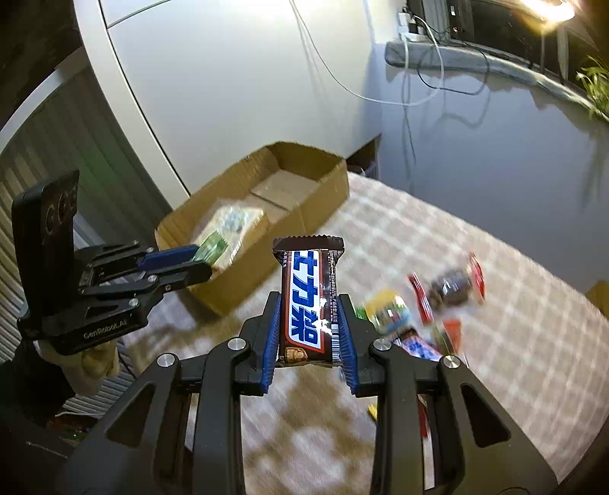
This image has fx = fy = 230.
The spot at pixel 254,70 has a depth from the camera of 341 mm.
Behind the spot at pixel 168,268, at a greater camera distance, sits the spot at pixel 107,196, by 195 mm.
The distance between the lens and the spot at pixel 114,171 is 340 mm.
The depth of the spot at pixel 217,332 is 246 mm.
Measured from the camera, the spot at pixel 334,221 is 322 mm away.
